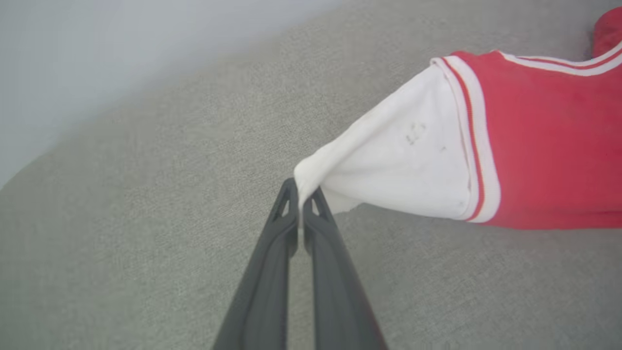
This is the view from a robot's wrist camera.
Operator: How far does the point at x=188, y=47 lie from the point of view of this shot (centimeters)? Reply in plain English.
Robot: 40.7 cm from the camera.
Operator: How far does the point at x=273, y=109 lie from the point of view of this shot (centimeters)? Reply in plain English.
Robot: 25.7 cm from the camera.
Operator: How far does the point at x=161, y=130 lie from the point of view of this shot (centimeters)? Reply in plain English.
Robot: 27.0 cm from the camera.
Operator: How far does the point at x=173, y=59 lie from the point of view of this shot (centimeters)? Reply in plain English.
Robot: 41.2 cm from the camera.
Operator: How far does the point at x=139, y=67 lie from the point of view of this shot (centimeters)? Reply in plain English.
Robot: 39.8 cm from the camera.
